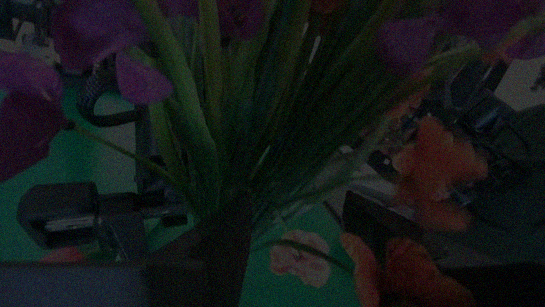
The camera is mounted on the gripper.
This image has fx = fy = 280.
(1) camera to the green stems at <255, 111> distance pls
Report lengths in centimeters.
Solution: 10.3 centimetres
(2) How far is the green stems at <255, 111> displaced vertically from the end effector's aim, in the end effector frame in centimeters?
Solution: up: 3.6 centimetres
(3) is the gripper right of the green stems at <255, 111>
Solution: yes
